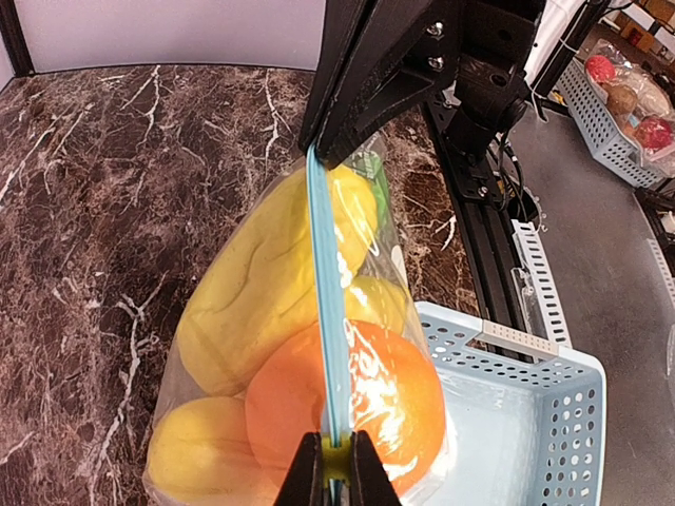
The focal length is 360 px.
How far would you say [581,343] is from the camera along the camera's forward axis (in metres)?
0.35

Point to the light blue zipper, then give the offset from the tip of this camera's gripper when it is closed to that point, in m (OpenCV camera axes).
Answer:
[326,317], offset (-0.003, -0.037, 0.006)

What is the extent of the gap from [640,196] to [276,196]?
2.595 ft

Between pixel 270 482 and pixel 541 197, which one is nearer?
pixel 270 482

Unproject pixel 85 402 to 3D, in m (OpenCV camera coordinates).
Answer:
(-0.201, 0.123, 0.237)

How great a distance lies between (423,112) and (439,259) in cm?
26.1

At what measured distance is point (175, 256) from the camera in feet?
1.05

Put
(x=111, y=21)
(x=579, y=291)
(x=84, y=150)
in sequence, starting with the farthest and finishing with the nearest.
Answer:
(x=111, y=21), (x=579, y=291), (x=84, y=150)

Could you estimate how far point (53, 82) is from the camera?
1.366 ft

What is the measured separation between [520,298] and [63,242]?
49.4cm

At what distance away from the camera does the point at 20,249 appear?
284 mm

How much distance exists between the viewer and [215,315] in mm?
137

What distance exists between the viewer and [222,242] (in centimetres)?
33.6

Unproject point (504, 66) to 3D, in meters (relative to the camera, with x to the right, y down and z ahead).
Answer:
(0.074, -0.079, 0.126)

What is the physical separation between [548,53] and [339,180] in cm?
67.2

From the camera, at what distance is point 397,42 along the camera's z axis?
0.327 feet

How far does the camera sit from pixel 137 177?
1.166 ft

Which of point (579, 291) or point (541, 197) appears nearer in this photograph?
point (579, 291)
